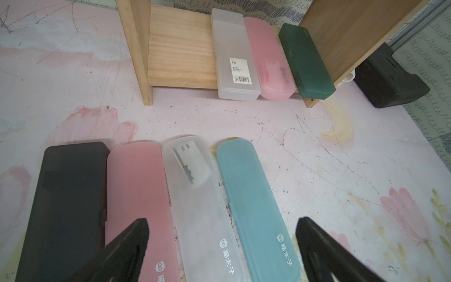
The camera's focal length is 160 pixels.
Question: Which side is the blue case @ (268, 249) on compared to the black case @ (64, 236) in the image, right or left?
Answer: Right.

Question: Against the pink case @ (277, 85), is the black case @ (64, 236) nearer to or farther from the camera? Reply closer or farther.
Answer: Closer.

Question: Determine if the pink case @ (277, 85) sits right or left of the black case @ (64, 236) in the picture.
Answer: Right.

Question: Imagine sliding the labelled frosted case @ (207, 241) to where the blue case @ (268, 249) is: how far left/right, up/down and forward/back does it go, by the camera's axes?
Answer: Right by 3.5in, down by 0.7in, forward by 0.4in.

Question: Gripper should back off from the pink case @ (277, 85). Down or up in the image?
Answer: Down.

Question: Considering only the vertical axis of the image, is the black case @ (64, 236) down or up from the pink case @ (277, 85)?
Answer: Down.

